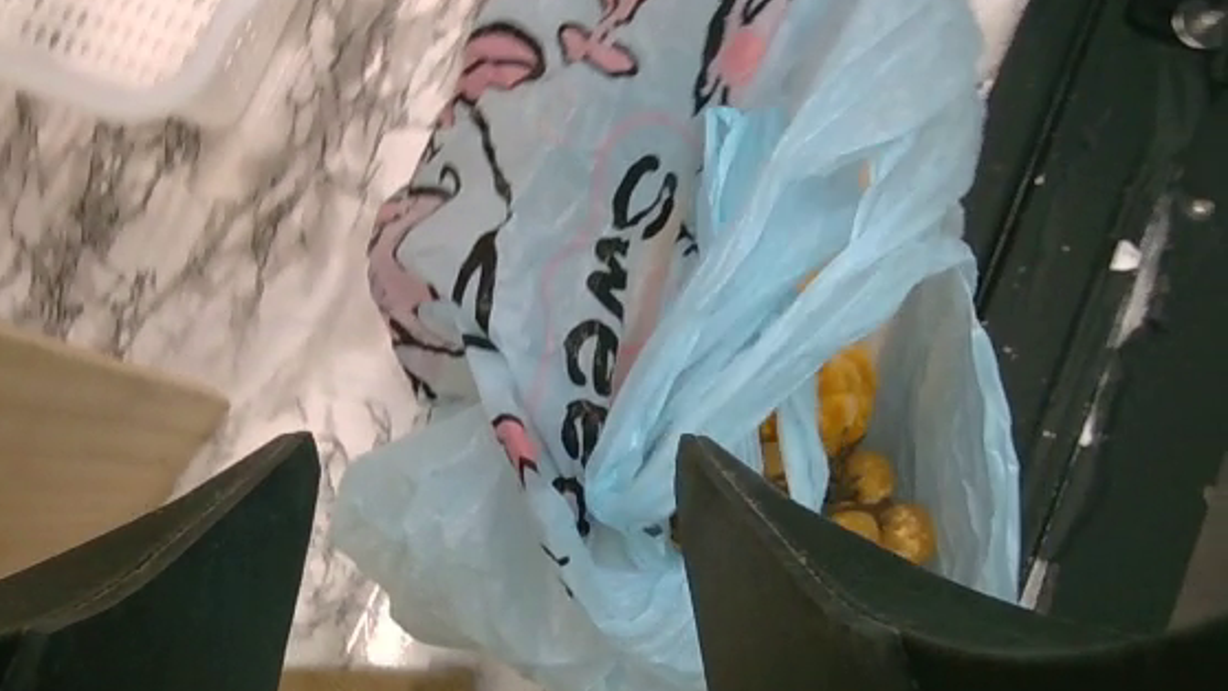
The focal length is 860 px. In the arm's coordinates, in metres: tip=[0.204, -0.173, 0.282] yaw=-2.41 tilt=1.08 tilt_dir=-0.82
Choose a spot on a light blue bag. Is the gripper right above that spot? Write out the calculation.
Light blue bag: at (604, 280)
Spot straight below the gripper: (527, 485)
Error right in the image ≈ 0.024 m
Error up in the image ≈ 0.066 m
Image right, in the arm's axes = (cos(yaw), sin(yaw)) = (cos(-2.41), sin(-2.41)) = (-0.744, -0.668)
Image up, in the arm's axes = (-sin(yaw), cos(yaw)) = (0.668, -0.744)
Move = error right × image right + error up × image up = 0.024 × (-0.744, -0.668) + 0.066 × (0.668, -0.744) = (0.026, -0.065) m
Target = tip + move = (0.204, -0.173) + (0.026, -0.065) = (0.230, -0.238) m
Distance to move = √(0.026² + (-0.065)²) = 0.070 m
Lined up (within 0.02 m)? 0.070 ≥ 0.02, so no
